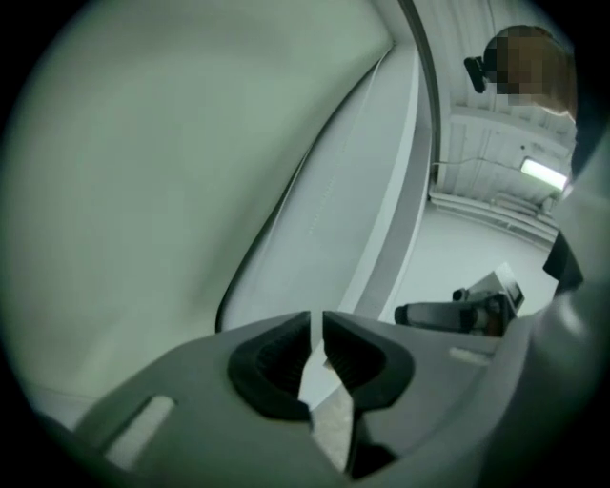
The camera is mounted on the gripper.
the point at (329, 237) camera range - 26.2 centimetres
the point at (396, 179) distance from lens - 24.8 centimetres
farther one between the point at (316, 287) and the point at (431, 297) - the point at (431, 297)
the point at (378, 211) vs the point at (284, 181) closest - the point at (378, 211)
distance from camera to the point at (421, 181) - 87.1 centimetres
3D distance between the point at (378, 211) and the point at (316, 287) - 16.9 centimetres
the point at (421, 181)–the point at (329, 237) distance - 110.9 centimetres
